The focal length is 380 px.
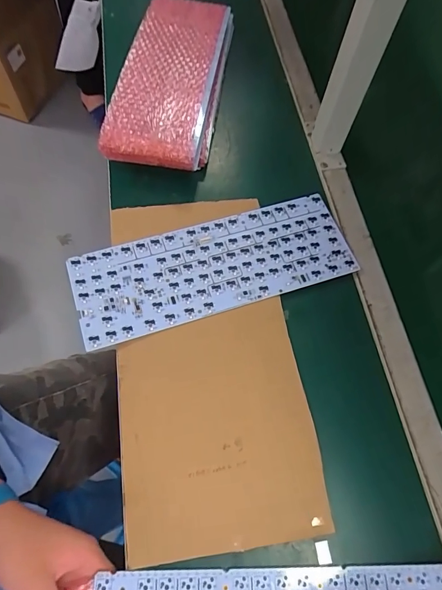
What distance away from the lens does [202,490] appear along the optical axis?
36.3 centimetres

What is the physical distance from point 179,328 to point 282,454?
0.176m

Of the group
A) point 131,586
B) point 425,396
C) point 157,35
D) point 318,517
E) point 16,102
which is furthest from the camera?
point 16,102

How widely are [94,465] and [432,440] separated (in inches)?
18.46

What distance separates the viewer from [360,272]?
0.485 metres

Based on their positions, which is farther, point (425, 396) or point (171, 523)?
point (425, 396)

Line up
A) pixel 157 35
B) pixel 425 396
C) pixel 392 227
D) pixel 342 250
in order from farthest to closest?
pixel 392 227
pixel 157 35
pixel 342 250
pixel 425 396

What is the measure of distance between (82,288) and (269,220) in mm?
255

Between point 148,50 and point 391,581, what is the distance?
731 mm

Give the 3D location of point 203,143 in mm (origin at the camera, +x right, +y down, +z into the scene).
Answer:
(-24, -204, 518)

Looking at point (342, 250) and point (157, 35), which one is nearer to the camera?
point (342, 250)

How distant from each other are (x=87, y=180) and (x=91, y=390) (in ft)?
3.123

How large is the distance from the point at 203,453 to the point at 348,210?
378 millimetres

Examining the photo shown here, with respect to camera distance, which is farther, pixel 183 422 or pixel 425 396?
pixel 425 396

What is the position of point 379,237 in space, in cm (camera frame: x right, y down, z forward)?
(29.9, -10.8, 72.0)

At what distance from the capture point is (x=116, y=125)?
0.504 metres

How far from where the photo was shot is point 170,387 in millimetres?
401

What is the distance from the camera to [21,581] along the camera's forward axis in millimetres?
305

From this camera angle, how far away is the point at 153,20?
24.02 inches

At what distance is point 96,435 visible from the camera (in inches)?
21.71

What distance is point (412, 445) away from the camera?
39.9cm

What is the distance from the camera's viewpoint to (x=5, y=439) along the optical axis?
0.482 meters

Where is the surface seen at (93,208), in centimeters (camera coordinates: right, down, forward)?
(-44.1, -29.8, 130.3)
